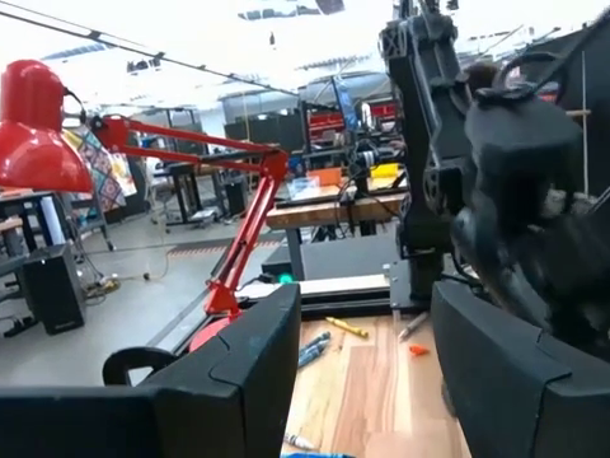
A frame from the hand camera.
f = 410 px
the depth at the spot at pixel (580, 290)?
21.2 centimetres
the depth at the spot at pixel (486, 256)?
27.1 centimetres
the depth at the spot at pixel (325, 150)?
311.4 centimetres
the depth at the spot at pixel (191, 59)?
532.8 centimetres
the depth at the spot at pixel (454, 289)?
9.9 centimetres
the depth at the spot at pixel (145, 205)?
613.1 centimetres
